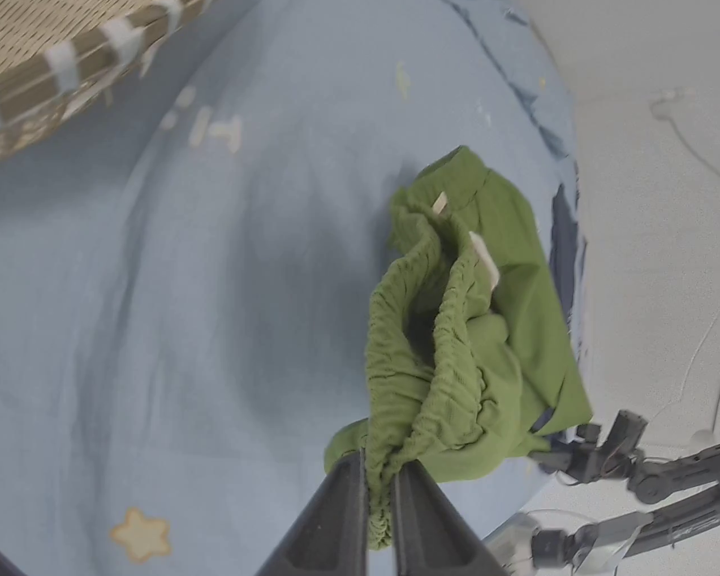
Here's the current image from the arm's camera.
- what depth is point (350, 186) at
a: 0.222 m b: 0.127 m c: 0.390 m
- a
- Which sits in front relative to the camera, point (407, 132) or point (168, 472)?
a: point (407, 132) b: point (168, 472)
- b
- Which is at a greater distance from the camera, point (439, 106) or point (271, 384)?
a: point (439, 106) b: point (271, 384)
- a
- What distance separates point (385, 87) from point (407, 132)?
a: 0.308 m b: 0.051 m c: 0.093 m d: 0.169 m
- b
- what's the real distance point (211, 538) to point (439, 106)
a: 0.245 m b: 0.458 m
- b
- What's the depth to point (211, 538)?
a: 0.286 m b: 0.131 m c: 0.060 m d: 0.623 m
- b
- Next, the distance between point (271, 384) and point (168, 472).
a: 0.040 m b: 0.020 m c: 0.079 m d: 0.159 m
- c
